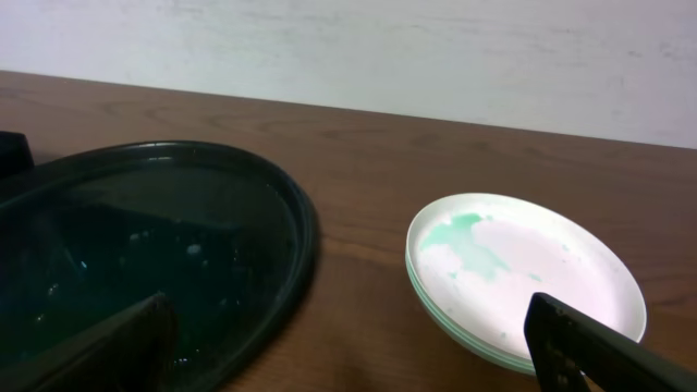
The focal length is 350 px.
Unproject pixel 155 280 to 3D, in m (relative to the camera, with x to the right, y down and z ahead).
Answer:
(-0.161, 0.073, 0.297)

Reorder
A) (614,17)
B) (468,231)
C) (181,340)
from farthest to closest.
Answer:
(614,17) → (468,231) → (181,340)

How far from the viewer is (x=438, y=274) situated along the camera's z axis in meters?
0.307

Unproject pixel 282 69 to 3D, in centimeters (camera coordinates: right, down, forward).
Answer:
(-10.3, -20.6, 57.8)

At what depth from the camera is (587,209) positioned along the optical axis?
40.6 centimetres

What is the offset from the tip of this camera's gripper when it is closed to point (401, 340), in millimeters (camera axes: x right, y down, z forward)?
(43, 76, 172)

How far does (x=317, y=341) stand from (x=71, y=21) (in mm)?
715

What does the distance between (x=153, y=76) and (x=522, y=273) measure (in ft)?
2.203

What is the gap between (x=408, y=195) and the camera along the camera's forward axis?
41.5 cm

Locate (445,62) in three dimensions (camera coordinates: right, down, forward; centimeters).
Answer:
(14.8, -19.5, 52.0)

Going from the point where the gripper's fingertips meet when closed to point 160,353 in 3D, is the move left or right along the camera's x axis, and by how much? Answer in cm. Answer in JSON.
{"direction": "left", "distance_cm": 4.9}

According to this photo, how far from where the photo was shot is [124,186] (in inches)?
15.70

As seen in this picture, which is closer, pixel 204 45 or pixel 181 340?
pixel 181 340

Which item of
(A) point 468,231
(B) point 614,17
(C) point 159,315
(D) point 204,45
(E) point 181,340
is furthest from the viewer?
(D) point 204,45

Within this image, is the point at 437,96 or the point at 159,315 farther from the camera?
the point at 437,96

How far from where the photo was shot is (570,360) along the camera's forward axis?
73 mm

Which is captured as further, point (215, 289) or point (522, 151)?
point (522, 151)

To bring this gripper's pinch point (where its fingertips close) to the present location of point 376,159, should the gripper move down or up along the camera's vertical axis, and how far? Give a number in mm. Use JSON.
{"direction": "up", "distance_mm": 82}

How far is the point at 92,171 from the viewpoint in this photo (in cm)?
40.9

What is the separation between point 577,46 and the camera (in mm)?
475

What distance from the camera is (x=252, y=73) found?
594 mm

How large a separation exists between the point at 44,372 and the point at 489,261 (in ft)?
1.055

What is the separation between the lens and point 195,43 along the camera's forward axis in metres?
0.587

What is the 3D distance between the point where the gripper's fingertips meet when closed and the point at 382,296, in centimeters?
21.3

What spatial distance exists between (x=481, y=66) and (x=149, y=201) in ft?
1.553

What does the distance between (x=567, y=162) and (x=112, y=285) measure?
55.7cm

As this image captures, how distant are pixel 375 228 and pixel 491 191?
0.537 ft
